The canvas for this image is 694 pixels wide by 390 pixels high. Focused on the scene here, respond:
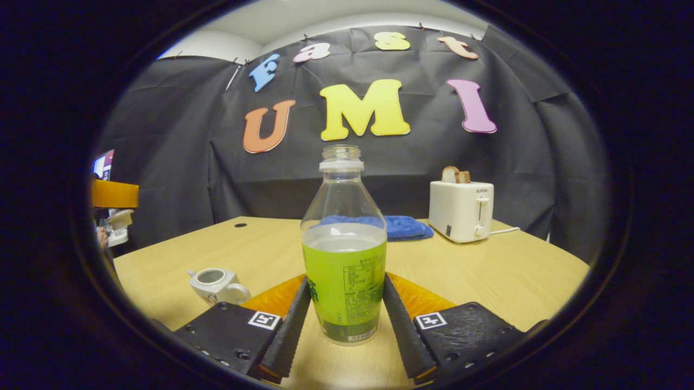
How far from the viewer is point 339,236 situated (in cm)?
10.1

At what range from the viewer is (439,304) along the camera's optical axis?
7.8 centimetres

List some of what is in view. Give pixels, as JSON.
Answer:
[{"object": "desk", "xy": [503, 271]}]

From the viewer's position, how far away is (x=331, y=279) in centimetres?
10.1

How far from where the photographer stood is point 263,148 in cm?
75.8

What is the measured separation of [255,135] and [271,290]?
932 millimetres

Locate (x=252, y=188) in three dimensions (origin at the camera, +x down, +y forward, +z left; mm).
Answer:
(-64, 782, 485)

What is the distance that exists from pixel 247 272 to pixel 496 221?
76.8cm

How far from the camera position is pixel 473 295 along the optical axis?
0.542 feet

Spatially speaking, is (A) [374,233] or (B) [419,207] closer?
(A) [374,233]

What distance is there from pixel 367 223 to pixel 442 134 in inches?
24.49

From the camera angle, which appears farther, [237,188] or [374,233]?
[237,188]

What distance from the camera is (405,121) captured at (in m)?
0.58

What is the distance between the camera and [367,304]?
10.6 centimetres

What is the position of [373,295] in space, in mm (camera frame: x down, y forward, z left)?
(81, 110, -19)

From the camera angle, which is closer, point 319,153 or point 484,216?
point 484,216

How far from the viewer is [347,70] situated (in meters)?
0.63

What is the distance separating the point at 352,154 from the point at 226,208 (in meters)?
1.07
